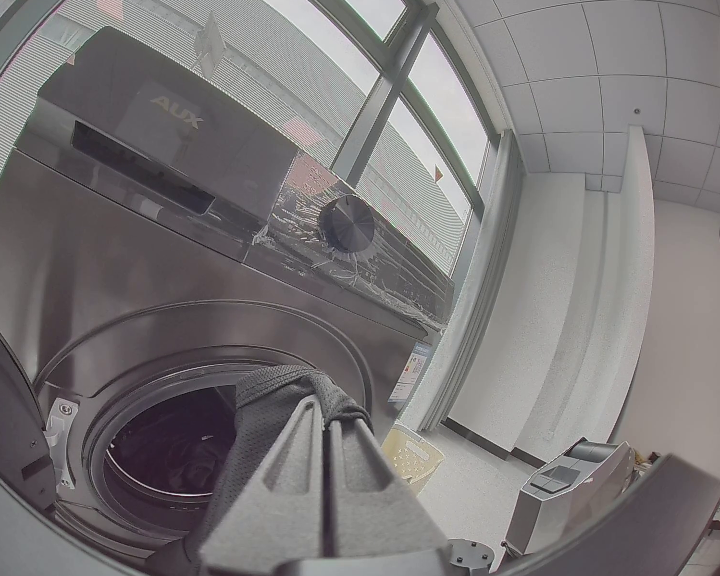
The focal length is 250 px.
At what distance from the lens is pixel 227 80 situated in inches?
25.84

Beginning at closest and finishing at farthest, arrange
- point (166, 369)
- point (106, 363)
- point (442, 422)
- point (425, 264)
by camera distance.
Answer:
point (106, 363), point (166, 369), point (425, 264), point (442, 422)

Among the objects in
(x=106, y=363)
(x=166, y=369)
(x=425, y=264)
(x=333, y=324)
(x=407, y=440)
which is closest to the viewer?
(x=106, y=363)

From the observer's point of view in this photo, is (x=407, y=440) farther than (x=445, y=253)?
No

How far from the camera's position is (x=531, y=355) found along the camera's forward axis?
78.22 inches

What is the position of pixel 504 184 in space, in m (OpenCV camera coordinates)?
(1.291, -0.866, 1.954)

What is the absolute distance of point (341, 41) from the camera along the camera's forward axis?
88.9cm

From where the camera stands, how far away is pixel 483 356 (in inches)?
87.06

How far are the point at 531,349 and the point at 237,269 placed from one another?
249.2 centimetres

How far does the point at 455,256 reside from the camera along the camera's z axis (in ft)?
6.696

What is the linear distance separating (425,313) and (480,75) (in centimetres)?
225.9

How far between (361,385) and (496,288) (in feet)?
7.351

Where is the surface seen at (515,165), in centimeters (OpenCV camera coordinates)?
(158.7, -116.9, 213.5)

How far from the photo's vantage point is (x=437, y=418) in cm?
201.4

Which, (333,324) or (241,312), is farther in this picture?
(333,324)

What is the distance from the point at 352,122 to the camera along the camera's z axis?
107.6cm

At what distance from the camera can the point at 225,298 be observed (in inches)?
7.56

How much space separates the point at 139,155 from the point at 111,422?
22.7 cm

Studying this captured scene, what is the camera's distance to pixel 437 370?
1859 millimetres

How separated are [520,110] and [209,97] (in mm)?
2596

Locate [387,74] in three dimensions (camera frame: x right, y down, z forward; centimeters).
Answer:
(18.6, -111.8, 105.7)

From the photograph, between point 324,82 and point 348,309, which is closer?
point 348,309

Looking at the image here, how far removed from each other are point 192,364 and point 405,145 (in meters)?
1.492
